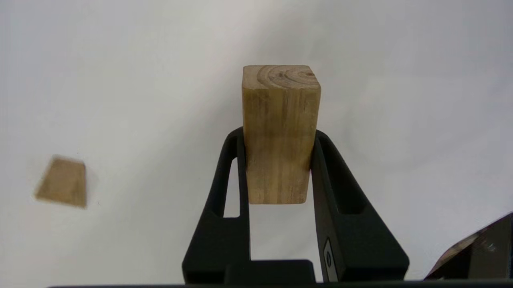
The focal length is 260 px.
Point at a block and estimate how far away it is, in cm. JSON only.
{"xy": [280, 86], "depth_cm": 9.6}
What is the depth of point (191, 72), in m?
0.180
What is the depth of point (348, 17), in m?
0.166
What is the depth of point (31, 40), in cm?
17.1
